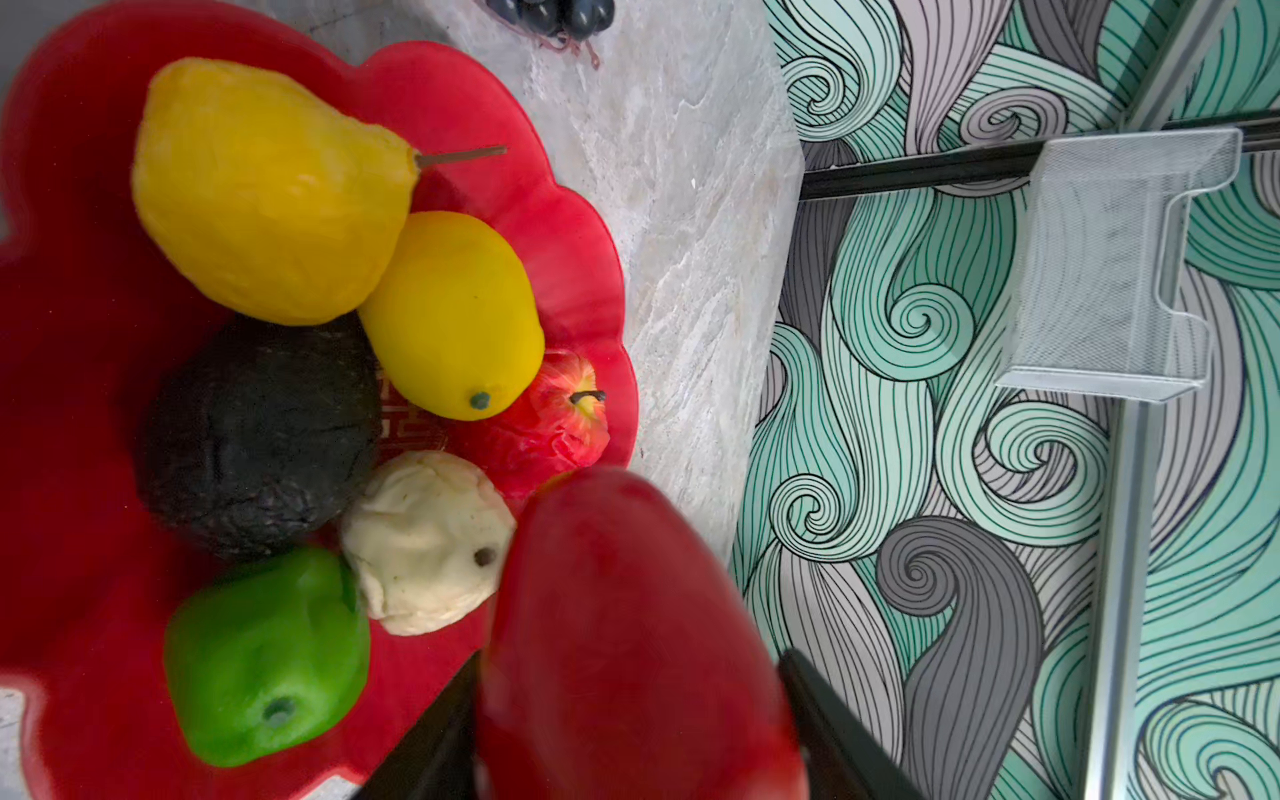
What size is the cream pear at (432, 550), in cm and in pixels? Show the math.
Physical span ~ 6.1 cm
Opposite edges: (385, 463), (467, 614)
Apparent span = sqrt((467 - 385)**2 + (614 - 463)**2) = 172 px
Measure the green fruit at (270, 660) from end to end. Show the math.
Physical span ~ 4.8 cm
Opposite edges: (238, 570), (300, 744)
Apparent span = sqrt((300 - 238)**2 + (744 - 570)**2) = 185 px
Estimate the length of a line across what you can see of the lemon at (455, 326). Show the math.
Physical span ~ 6.5 cm
Opposite edges: (413, 402), (504, 238)
Apparent span = sqrt((504 - 413)**2 + (402 - 238)**2) = 188 px
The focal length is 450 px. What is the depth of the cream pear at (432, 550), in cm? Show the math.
Depth = focal length * physical span / apparent span = 450 * 6.1 / 172 = 16.0 cm
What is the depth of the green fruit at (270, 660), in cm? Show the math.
Depth = focal length * physical span / apparent span = 450 * 4.8 / 185 = 11.7 cm
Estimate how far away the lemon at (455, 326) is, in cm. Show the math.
Depth = focal length * physical span / apparent span = 450 * 6.5 / 188 = 15.6 cm
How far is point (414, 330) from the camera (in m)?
0.14
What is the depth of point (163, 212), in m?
0.10
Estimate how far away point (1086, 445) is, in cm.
53.3
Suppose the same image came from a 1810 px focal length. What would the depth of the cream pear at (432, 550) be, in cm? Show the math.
Depth = focal length * physical span / apparent span = 1810 * 6.1 / 172 = 64.2 cm
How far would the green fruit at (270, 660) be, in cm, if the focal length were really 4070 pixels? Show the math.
Depth = focal length * physical span / apparent span = 4070 * 4.8 / 185 = 105.6 cm
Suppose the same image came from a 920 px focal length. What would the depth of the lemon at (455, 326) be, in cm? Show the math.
Depth = focal length * physical span / apparent span = 920 * 6.5 / 188 = 31.8 cm
